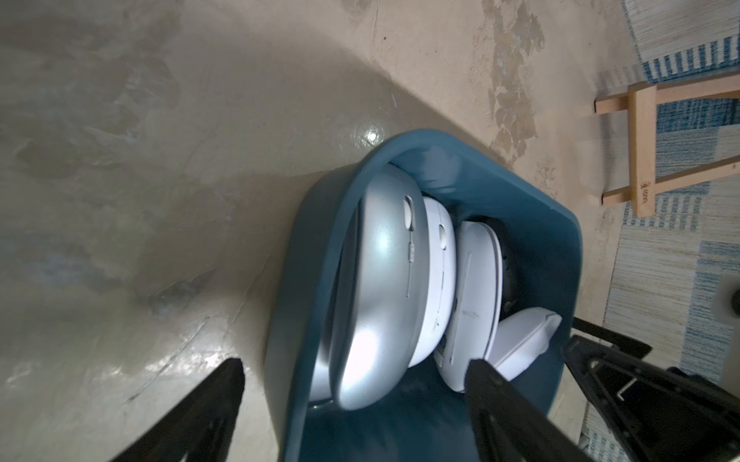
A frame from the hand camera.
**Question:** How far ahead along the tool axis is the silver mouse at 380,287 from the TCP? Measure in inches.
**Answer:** Around 1.0 in forward.

